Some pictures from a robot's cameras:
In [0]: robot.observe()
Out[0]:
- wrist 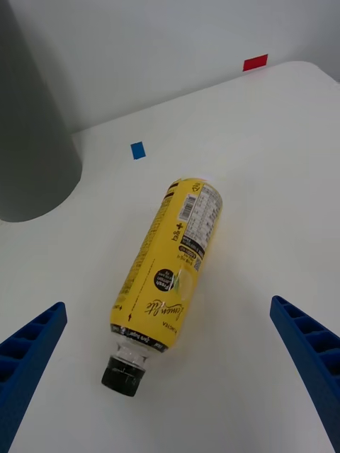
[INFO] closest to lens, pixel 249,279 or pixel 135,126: pixel 249,279
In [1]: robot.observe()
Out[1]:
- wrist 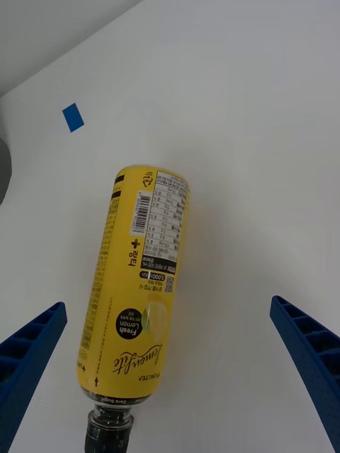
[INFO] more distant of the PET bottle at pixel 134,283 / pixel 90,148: pixel 90,148
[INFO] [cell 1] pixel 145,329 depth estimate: 18.7 cm
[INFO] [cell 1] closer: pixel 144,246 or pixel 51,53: pixel 144,246
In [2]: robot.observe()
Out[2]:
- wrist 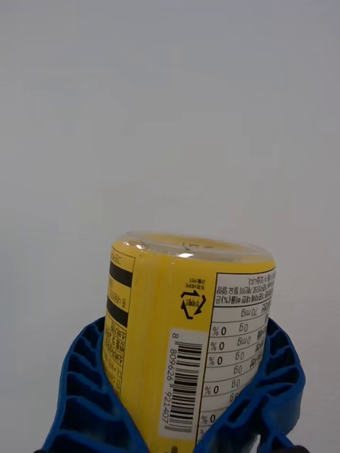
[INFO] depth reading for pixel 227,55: 25.9 cm
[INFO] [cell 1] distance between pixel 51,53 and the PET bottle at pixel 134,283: 34.4 cm
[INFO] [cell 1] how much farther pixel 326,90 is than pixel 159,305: 6.1 cm
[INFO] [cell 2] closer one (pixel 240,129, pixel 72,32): pixel 240,129
